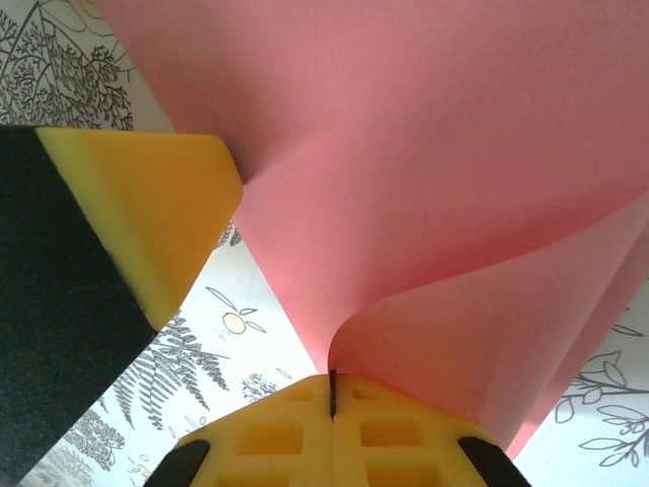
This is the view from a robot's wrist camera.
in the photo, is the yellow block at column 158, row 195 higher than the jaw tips Yes.
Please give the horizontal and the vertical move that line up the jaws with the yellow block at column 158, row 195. Left: 30 mm, up: 51 mm.
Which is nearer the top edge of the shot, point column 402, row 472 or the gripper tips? The gripper tips.
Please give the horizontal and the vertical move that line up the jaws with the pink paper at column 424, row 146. Right: 17 mm, up: 57 mm.
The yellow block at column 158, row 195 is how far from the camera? 68 mm.
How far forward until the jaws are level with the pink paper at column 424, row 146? 5 mm.
